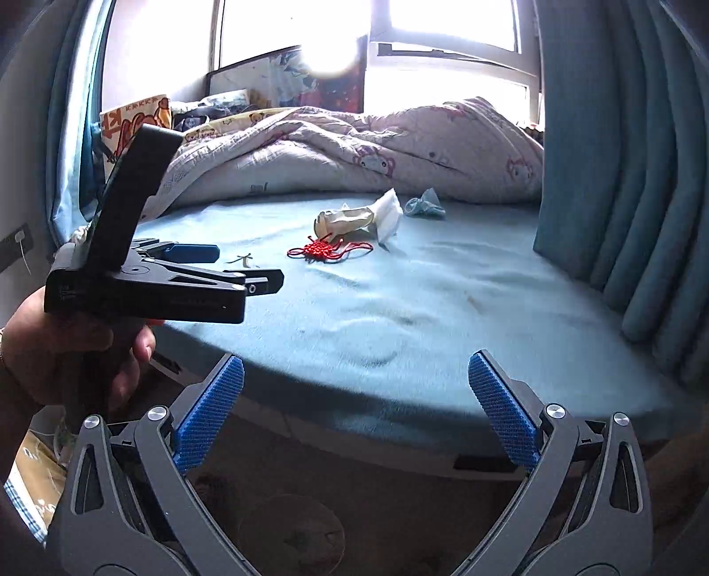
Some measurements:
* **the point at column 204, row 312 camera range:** 12 centimeters
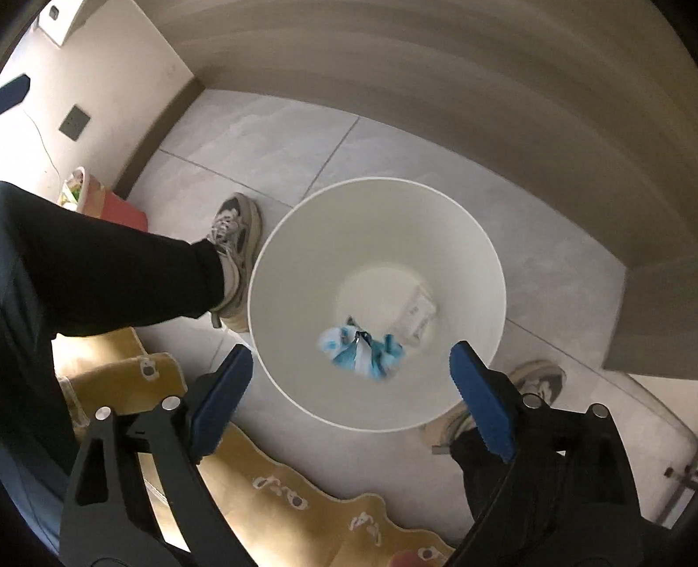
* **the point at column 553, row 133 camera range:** 29 centimeters
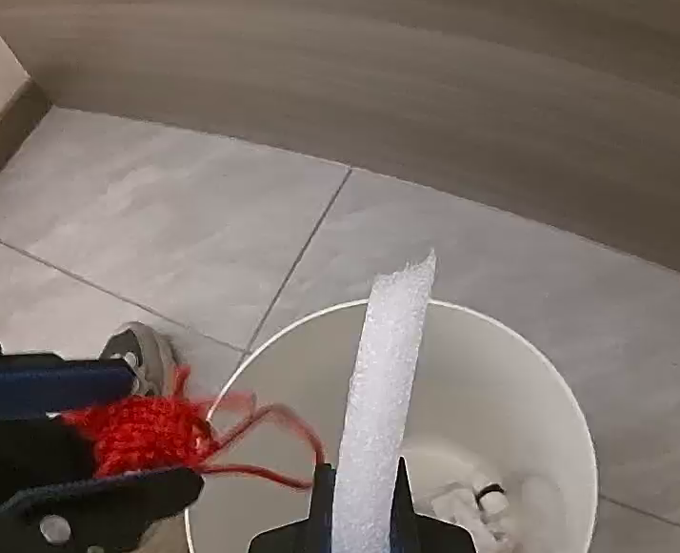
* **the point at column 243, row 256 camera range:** 74 centimeters
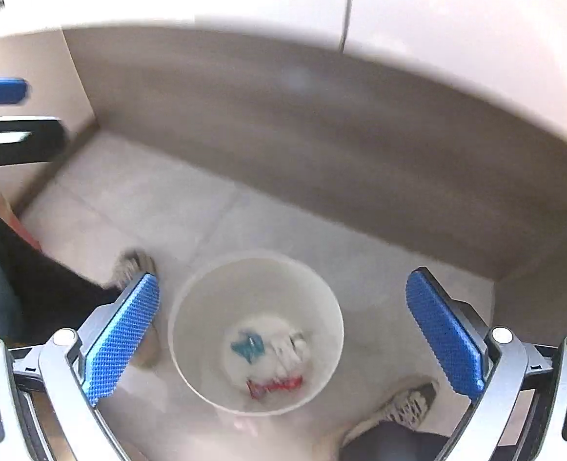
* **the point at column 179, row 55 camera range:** 54 centimeters
